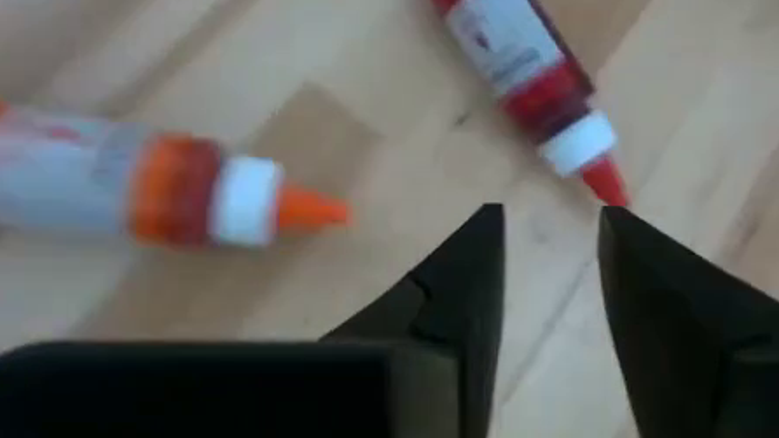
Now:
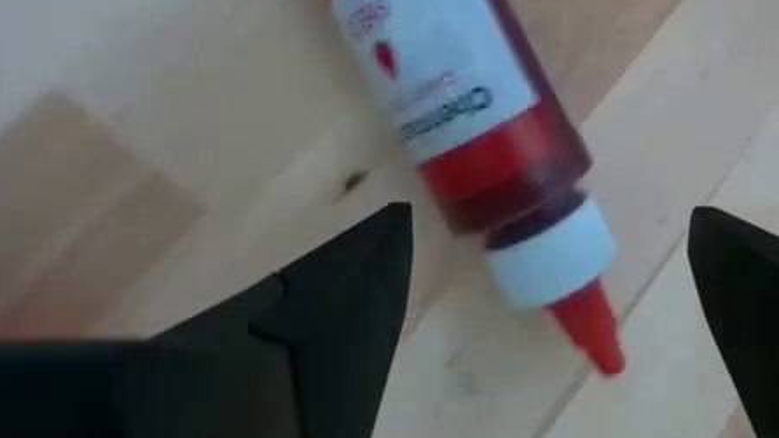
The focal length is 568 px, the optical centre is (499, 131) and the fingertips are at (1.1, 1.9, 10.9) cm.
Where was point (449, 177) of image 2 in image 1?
[519, 99]
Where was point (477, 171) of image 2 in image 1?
[531, 96]
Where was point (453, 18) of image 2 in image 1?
[513, 16]
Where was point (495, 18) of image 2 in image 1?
[536, 14]
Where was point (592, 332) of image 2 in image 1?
[607, 188]
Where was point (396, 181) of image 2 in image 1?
[484, 119]
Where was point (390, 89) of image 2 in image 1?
[484, 55]
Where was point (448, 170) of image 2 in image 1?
[515, 97]
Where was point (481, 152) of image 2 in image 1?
[533, 83]
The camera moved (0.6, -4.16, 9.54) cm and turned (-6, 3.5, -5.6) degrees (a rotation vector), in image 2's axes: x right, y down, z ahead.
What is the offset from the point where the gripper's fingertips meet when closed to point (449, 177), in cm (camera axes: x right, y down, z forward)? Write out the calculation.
Match in image 1: (519, 99)
Lens distortion: small
Without the rotation = (519, 99) rotated by (6, -3.5, 5.6) degrees = (490, 39)
Disparity in y = 39 - 177 = -138 px
Pixels from centre = 39 - 131 = -92 px
Depth = (focal length * move down - pixels from centre * move ahead) / disparity = (568 * (-4.16) - (-92) * 9.54) / (-138) = (-2362.88 - (-877.68)) / (-138) = -1485.2 / (-138) = 10.8 cm
Right of the camera = (x - centre x) * depth / focal length = (449 - 499) * 10.8 / 568 = -1.0 cm
Down from the camera = (y - centre y) * depth / focal length = (177 - 131) * 10.8 / 568 = 0.9 cm
From the fingertips = (right, down, depth) - fingertips = (-1.0, 0.9, 10.8) - (1.1, 1.9, 10.9) = (-2.1, -1.0, -0.1) cm
If I closed now, would that point be between the fingertips? maybe
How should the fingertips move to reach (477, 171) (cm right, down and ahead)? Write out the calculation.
Match in image 1: (531, 96)
Lens distortion: small
Without the rotation = (531, 96) rotated by (6, -3.5, 5.6) degrees = (503, 38)
Disparity in y = 38 - 171 = -133 px
Pixels from centre = 38 - 131 = -93 px
Depth = (focal length * move down - pixels from centre * move ahead) / disparity = (568 * (-4.16) - (-93) * 9.54) / (-133) = (-2362.88 - (-887.22)) / (-133) = -1475.66 / (-133) = 11.1 cm
Right of the camera = (x - centre x) * depth / focal length = (477 - 499) * 11.1 / 568 = -0.4 cm
Down from the camera = (y - centre y) * depth / focal length = (171 - 131) * 11.1 / 568 = 0.8 cm
From the fingertips = (right, down, depth) - fingertips = (-0.4, 0.8, 11.1) - (1.1, 1.9, 10.9) = (-1.5, -1.1, 0.2) cm
If I closed now, would that point be between the fingertips? maybe
